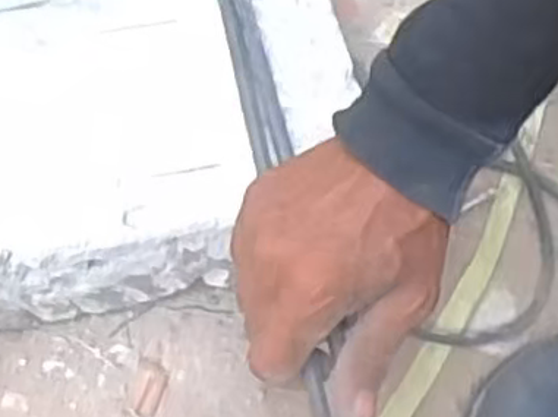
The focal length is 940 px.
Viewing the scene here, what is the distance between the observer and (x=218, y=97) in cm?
48.0

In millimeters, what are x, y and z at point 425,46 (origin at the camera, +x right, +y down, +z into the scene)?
(60, -66, 389)

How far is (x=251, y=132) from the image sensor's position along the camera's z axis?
1.538 feet

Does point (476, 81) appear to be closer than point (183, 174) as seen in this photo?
Yes

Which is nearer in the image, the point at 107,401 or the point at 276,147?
the point at 276,147

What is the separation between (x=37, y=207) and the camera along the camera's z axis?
45.3 centimetres

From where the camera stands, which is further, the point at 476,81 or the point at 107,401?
the point at 107,401

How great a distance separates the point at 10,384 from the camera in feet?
1.692

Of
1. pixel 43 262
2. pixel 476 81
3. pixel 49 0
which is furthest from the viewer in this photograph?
pixel 49 0

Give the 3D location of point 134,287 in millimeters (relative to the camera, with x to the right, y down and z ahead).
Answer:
(-78, 43, 505)

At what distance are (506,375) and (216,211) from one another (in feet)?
0.596

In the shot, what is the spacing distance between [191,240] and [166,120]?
0.062 meters

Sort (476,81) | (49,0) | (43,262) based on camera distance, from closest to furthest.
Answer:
1. (476,81)
2. (43,262)
3. (49,0)

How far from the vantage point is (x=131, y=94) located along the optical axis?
482 mm

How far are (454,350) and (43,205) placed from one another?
237mm

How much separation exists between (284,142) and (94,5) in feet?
0.437

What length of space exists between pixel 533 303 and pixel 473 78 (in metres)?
0.201

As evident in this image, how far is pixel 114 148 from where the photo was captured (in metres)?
0.468

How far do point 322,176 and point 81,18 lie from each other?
0.178m

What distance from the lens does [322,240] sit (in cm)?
38.5

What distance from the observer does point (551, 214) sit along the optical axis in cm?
56.4

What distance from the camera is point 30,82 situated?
484 millimetres

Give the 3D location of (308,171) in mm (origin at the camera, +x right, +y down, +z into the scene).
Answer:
(13, -16, 416)
